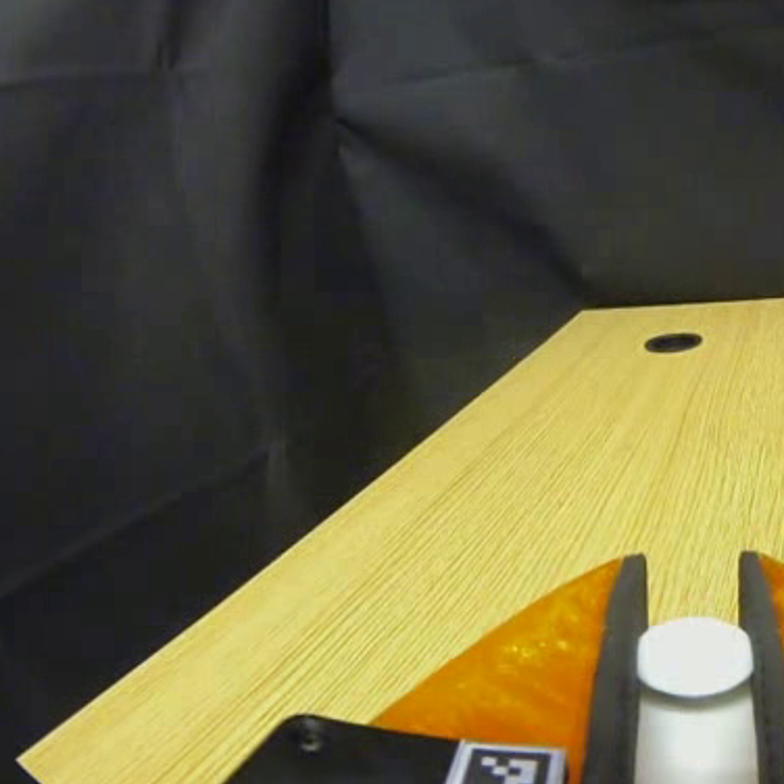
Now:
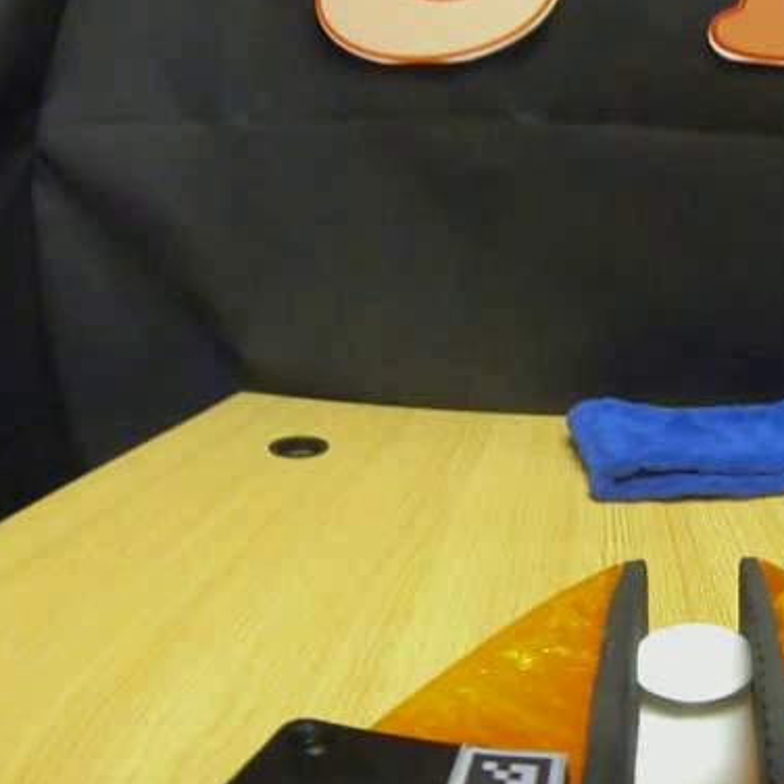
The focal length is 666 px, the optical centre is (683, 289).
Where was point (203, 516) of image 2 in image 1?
[618, 409]
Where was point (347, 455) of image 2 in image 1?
[723, 341]
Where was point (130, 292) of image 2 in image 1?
[459, 231]
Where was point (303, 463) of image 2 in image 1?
[686, 354]
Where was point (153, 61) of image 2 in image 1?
[441, 15]
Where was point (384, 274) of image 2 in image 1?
[727, 178]
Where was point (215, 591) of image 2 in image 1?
[674, 465]
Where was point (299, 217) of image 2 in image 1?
[634, 136]
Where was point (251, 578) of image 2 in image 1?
[703, 449]
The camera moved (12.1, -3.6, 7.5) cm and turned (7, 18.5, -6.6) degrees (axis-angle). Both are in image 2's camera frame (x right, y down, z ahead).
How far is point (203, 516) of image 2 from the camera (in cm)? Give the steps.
In image 1: (618, 409)
Lens distortion: too large to triangulate
Depth ≈ 34.7 cm
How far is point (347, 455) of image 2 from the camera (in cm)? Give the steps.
In image 1: (723, 341)
Lens distortion: too large to triangulate
Depth ≈ 49.1 cm
